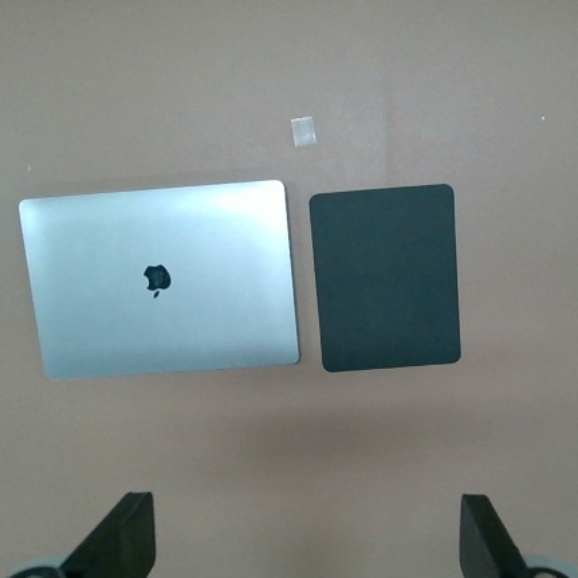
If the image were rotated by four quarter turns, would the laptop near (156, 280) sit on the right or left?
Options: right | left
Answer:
left
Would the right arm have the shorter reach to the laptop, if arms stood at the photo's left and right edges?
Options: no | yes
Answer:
no
